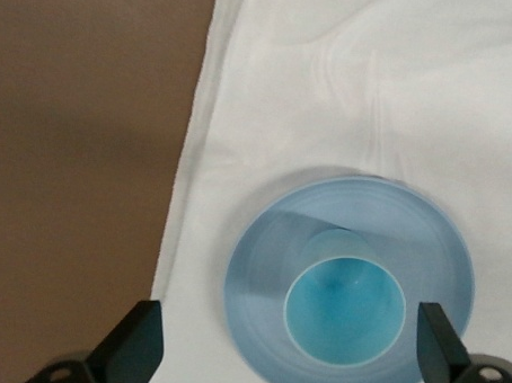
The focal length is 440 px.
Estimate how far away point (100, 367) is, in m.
0.114
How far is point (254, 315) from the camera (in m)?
0.355
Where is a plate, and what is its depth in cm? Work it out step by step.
Location: (264, 258)
Edge pixels: (267, 380), (426, 200)
Span in pixels = √((426 - 267)² + (380 - 200)²) = 240 px
True span ≈ 19.7 cm
Depth = focal length · true span / span in pixels = 440 · 19.7 / 240 = 36.1 cm
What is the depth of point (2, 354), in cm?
35.8
